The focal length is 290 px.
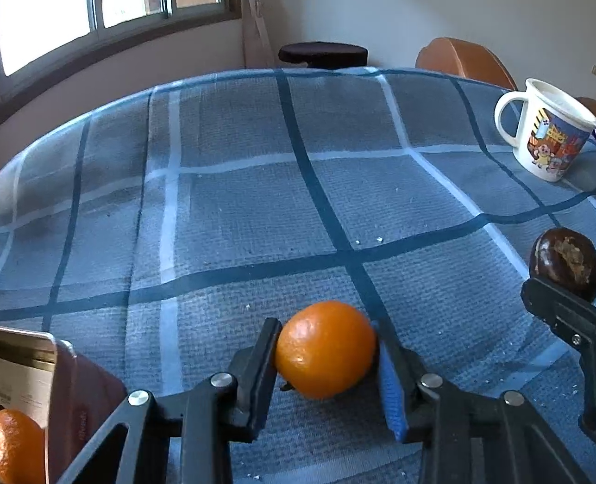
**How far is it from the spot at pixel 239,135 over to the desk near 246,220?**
9.2 cm

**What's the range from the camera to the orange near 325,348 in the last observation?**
9.1 cm

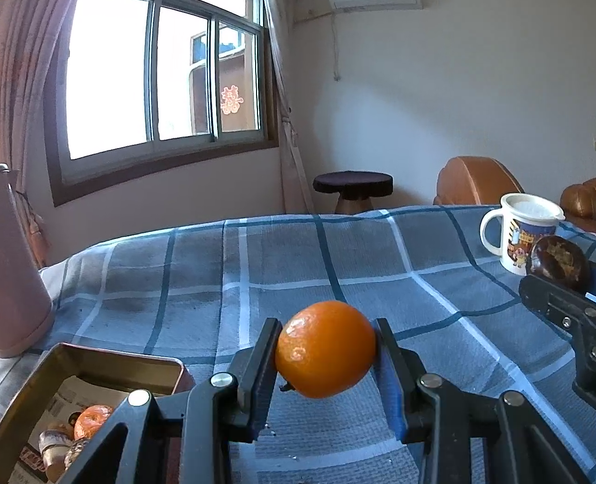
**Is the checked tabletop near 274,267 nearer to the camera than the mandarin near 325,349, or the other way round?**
The mandarin

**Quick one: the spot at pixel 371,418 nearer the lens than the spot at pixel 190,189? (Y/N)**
Y

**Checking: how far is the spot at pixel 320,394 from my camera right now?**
8.9 cm

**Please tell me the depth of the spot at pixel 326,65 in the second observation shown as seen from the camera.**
220.8 cm

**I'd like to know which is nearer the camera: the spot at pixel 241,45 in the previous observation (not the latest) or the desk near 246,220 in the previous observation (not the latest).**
The desk near 246,220 in the previous observation (not the latest)

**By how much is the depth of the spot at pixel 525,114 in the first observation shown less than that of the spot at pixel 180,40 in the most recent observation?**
108.8 cm

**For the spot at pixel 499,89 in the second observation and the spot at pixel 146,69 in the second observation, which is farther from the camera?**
The spot at pixel 499,89 in the second observation

